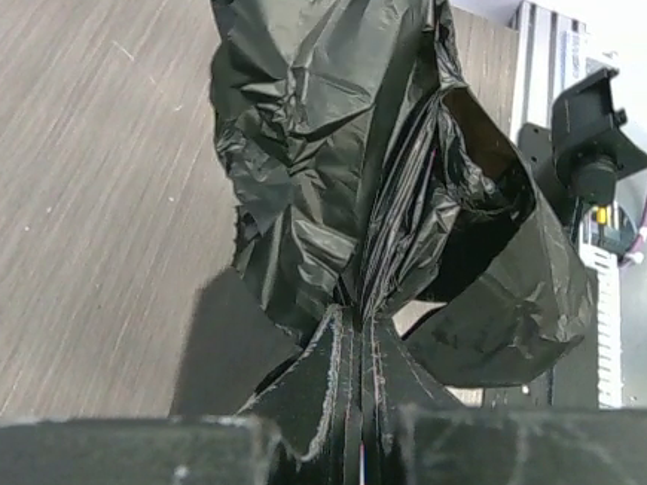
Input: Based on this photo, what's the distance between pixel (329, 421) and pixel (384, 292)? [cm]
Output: 6.8
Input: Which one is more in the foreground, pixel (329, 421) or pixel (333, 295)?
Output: pixel (329, 421)
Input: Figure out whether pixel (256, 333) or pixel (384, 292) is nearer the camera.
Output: pixel (384, 292)
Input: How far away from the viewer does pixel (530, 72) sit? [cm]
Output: 66.3
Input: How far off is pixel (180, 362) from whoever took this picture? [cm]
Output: 43.4
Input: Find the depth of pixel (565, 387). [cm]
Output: 48.2
